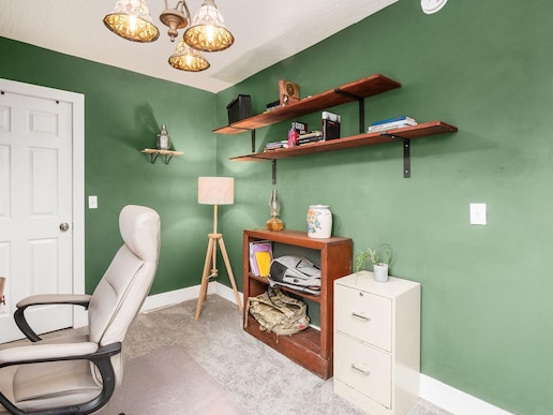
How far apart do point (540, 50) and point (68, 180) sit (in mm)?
3357

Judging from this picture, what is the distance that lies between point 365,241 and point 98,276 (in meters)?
2.46

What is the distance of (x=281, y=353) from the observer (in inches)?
93.6

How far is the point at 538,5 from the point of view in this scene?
5.05ft

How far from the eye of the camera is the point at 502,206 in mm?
1671

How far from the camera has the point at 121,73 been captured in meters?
2.85

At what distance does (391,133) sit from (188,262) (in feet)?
8.45

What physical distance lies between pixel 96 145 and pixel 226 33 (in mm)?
1986

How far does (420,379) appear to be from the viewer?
196 centimetres

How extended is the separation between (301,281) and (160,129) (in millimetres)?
2174

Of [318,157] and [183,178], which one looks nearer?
[318,157]

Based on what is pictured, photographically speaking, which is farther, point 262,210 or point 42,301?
point 262,210

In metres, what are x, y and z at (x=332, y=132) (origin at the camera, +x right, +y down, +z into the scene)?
(0.40, -0.54, 2.20)

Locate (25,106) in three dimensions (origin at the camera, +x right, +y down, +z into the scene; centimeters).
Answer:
(-211, -84, 233)

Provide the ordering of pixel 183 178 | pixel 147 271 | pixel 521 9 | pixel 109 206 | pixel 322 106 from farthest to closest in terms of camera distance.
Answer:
pixel 183 178
pixel 109 206
pixel 322 106
pixel 521 9
pixel 147 271

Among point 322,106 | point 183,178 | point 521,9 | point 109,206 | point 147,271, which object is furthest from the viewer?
point 183,178

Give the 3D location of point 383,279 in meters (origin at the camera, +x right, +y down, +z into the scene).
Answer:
(0.65, 0.44, 1.96)

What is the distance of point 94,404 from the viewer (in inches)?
44.9

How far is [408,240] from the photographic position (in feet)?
6.62

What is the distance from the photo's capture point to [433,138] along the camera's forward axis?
189 centimetres

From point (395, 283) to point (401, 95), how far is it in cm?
120

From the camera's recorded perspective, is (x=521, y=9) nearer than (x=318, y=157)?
Yes

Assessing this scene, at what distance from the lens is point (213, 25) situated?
1.33m
